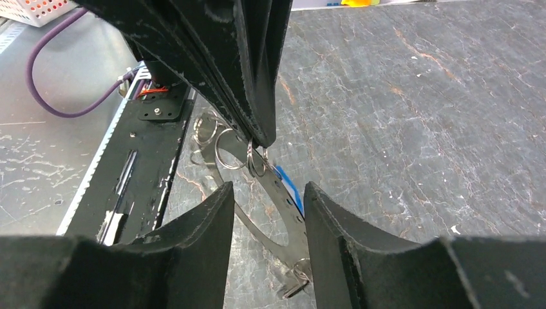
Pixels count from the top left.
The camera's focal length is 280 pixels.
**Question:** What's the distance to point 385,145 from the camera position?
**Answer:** Around 389 millimeters.

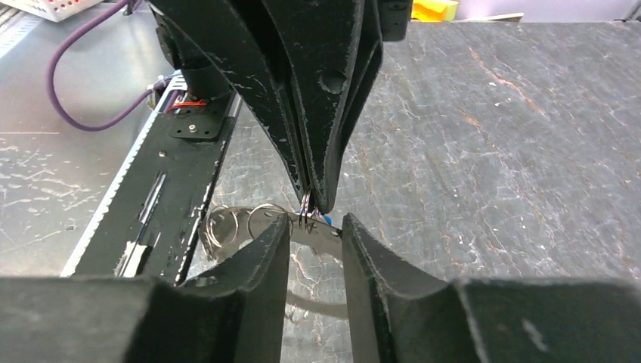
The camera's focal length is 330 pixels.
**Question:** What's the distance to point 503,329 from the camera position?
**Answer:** Around 31 millimeters.

